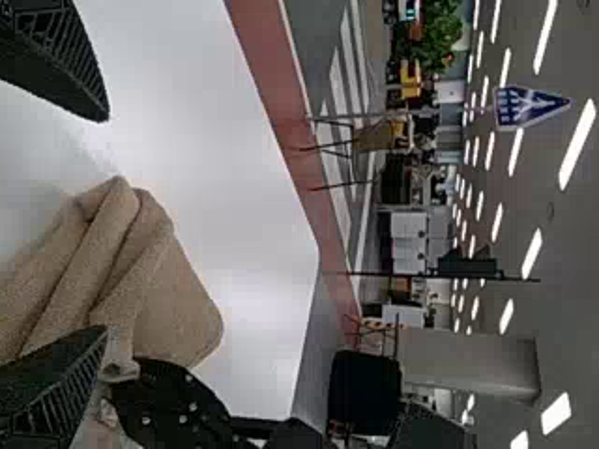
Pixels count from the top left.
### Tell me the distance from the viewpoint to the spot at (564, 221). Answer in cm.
Approximately 509.9 cm.

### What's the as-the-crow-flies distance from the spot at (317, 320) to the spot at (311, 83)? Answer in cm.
My estimate is 237.9 cm.

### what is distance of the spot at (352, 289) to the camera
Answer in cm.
Estimated at 601.6 cm.

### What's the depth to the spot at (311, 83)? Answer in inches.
149.8 in from the camera.

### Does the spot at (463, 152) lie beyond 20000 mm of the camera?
no

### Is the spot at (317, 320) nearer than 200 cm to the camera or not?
no

